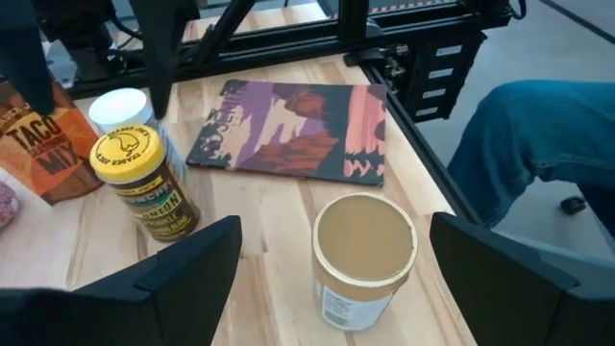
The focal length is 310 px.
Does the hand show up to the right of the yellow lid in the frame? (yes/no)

yes

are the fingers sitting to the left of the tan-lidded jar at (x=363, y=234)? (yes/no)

yes

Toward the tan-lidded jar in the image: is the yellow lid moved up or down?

down

